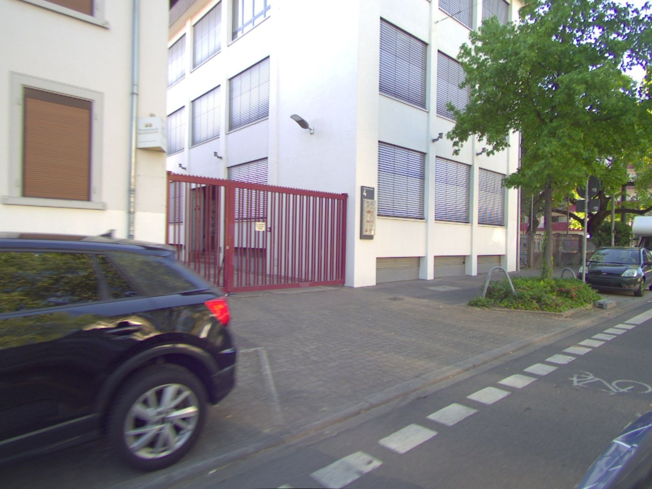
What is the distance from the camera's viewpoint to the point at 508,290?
32.5 feet

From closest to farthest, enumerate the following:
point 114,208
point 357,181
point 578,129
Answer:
point 114,208, point 578,129, point 357,181

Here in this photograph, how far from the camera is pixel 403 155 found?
44.3 feet

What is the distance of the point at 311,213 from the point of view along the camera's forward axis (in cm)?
1325

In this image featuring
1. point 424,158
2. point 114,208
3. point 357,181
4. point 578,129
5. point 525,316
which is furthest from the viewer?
point 424,158

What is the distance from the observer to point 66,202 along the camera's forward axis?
22.2 ft

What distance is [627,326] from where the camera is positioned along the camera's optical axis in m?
7.74

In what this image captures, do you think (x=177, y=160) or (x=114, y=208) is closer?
(x=114, y=208)

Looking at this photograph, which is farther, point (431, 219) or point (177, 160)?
point (177, 160)

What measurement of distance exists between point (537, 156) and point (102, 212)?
11.1 m

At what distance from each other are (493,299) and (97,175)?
8635 millimetres

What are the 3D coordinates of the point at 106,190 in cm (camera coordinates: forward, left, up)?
(727, 408, 96)

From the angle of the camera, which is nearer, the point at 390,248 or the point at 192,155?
the point at 390,248

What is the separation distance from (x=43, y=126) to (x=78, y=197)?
4.05ft

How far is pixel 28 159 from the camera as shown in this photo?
6427 mm

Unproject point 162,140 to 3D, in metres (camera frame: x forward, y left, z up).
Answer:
(7.53, 3.12, 1.91)

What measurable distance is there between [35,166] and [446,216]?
1286 centimetres

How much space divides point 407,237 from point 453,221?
2.90 m

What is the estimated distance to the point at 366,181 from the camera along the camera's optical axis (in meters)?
12.0

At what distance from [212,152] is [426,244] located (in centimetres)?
1047

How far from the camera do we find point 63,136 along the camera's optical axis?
267 inches

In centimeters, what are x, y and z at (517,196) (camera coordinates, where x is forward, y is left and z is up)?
(1913, -878, 213)

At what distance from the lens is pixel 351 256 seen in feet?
39.2
